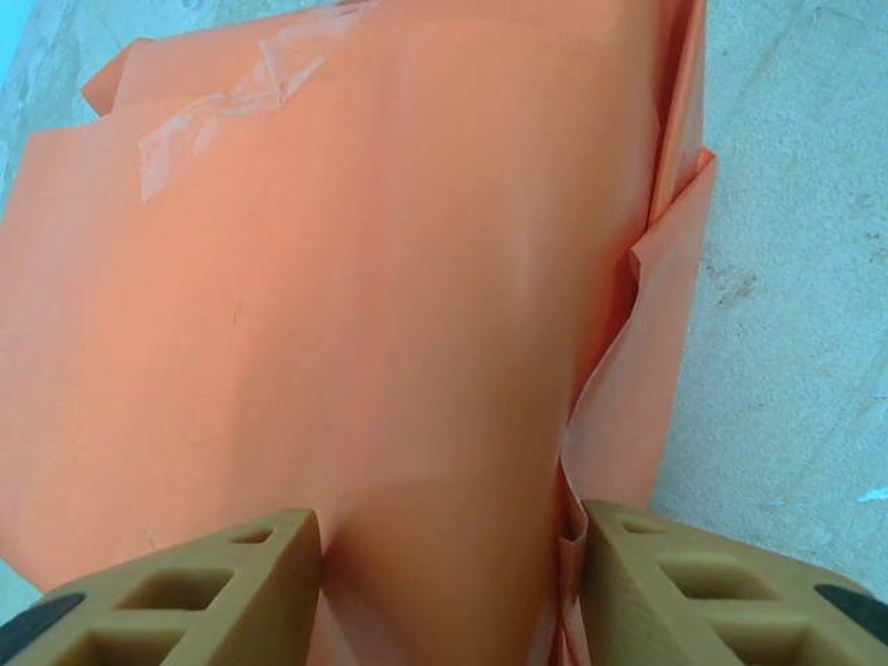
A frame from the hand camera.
> Are you pointing at the paper at (389, 305) closely enough that the miss is under 0.019 meters?
A) Yes
B) No
B
> How far forward must the end effector still travel before its fingertips draw even with the paper at (389, 305) in meters?
0.009 meters
